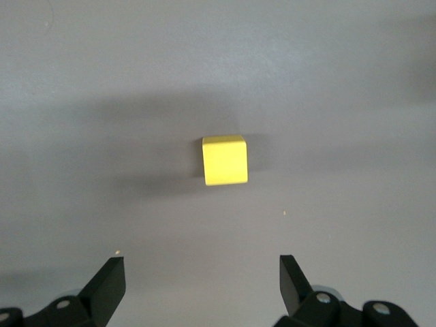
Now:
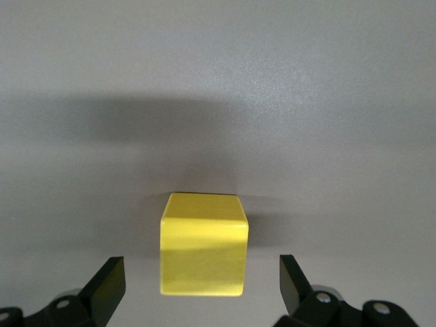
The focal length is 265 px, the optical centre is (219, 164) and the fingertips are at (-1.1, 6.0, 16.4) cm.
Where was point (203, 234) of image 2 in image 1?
[224, 149]
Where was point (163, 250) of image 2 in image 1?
[204, 160]
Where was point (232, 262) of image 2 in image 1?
[240, 162]
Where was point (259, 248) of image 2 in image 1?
[257, 171]
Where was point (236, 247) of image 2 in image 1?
[241, 154]
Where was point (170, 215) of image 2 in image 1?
[206, 142]
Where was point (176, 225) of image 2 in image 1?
[210, 146]
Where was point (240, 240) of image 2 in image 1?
[243, 150]
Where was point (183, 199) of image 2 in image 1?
[210, 137]
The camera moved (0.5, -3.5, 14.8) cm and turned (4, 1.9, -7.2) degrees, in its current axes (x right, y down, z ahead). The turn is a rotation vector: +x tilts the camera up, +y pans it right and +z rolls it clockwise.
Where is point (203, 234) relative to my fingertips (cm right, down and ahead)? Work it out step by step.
Same point in image 1: (224, 149)
Lens distortion: small
Corrected for the turn = (224, 149) rotated by (-4, -1.9, 7.2) degrees = (216, 168)
Parallax in y = 168 - 234 = -66 px
Pixels from centre = 168 - 164 = 4 px
Depth = (focal length * move down - pixels from centre * move ahead) / parallax = (265 * (-3.5) - 4 * 14.8) / (-66) = (-927.5 - 59.2) / (-66) = -986.7 / (-66) = 15.0 cm
Right of the camera = (x - centre x) * depth / focal length = (203 - 219) * 15.0 / 265 = -0.9 cm
Down from the camera = (y - centre y) * depth / focal length = (234 - 164) * 15.0 / 265 = 4.0 cm
From the fingertips = (right, down, depth) - fingertips = (-0.9, 4.0, 15.0) - (-1.1, 6.0, 16.4) = (0.2, -2.0, -1.4) cm
Is that point where the fingertips would close? no
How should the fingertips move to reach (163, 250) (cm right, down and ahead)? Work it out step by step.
Same point in image 1: (204, 160)
Lens distortion: small
Corrected for the turn = (204, 160) rotated by (-4, -1.9, 7.2) degrees = (195, 176)
Parallax in y = 176 - 250 = -74 px
Pixels from centre = 176 - 164 = 12 px
Depth = (focal length * move down - pixels from centre * move ahead) / parallax = (265 * (-3.5) - 12 * 14.8) / (-74) = (-927.5 - 177.6) / (-74) = -1105.1 / (-74) = 14.9 cm
Right of the camera = (x - centre x) * depth / focal length = (163 - 219) * 14.9 / 265 = -3.1 cm
Down from the camera = (y - centre y) * depth / focal length = (250 - 164) * 14.9 / 265 = 4.8 cm
From the fingertips = (right, down, depth) - fingertips = (-3.1, 4.8, 14.9) - (-1.1, 6.0, 16.4) = (-2.0, -1.2, -1.5) cm
Is that point where the fingertips would close? maybe
